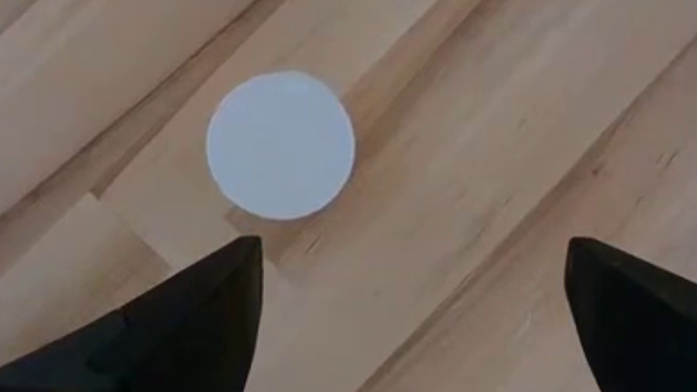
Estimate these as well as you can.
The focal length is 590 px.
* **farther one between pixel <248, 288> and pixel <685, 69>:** pixel <685, 69>
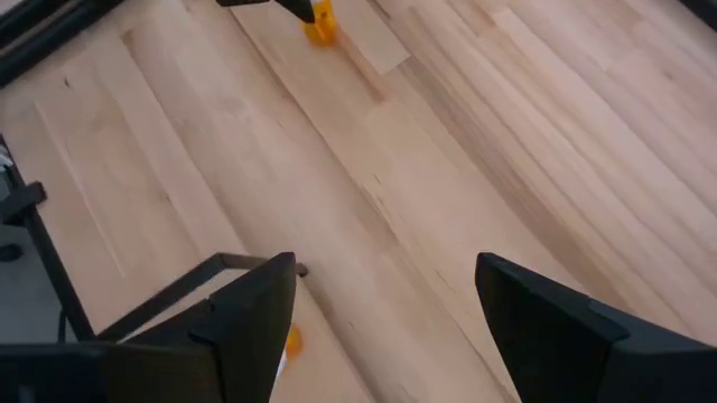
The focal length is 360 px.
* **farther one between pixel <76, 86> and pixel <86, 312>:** pixel <76, 86>
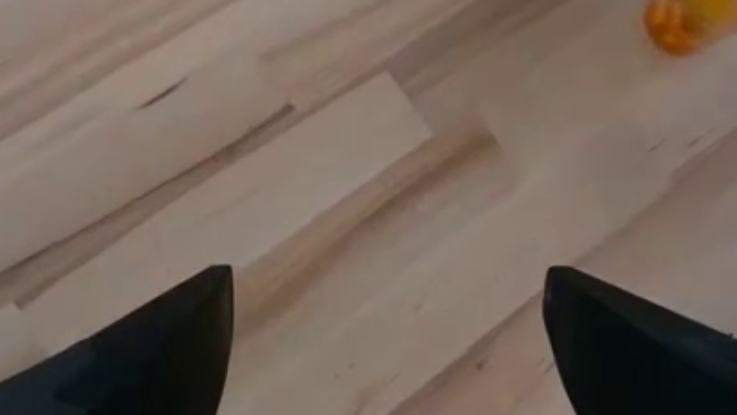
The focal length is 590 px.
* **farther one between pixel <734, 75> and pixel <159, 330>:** pixel <734, 75>
